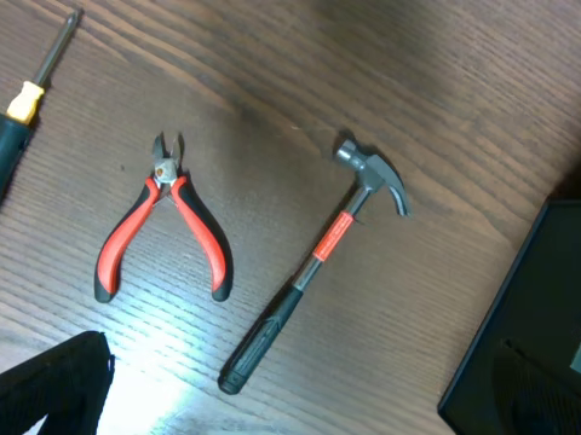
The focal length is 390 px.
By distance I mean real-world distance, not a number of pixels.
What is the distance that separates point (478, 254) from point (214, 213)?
193 mm

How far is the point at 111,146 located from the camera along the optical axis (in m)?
0.25

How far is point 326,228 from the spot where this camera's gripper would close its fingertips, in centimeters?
17.8

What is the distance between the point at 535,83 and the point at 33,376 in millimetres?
341

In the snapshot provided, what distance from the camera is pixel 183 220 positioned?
25.7 centimetres

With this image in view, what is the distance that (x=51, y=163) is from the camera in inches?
9.63

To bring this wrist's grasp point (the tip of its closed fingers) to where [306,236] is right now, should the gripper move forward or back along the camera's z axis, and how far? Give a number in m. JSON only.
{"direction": "forward", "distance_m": 0.173}

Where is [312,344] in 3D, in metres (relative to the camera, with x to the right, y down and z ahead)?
(0.016, 0.088, 0.271)

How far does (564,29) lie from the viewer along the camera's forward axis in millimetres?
289

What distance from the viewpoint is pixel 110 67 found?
0.25 meters

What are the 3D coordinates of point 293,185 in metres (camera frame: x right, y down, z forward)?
(0.002, -0.022, 0.265)

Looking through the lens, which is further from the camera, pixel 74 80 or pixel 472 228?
pixel 472 228

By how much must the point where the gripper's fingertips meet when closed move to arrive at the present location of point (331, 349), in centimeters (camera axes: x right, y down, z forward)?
(2.6, 5.8, 17.8)

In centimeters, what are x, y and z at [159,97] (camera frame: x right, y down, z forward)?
(-8.3, -7.7, 25.2)

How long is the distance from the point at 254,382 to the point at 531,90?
0.29m

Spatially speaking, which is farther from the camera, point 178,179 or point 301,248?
point 301,248

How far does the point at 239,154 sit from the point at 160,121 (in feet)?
0.17

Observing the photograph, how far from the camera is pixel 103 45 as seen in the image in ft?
0.81

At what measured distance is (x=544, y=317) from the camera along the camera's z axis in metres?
0.24

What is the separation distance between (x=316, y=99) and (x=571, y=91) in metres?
0.20

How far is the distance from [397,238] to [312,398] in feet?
0.41

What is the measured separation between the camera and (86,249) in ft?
0.82

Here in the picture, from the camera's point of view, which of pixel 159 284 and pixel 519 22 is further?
pixel 519 22

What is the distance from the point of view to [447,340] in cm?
28.5

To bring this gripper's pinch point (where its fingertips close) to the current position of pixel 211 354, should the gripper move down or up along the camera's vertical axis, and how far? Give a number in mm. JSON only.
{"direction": "down", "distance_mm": 57}
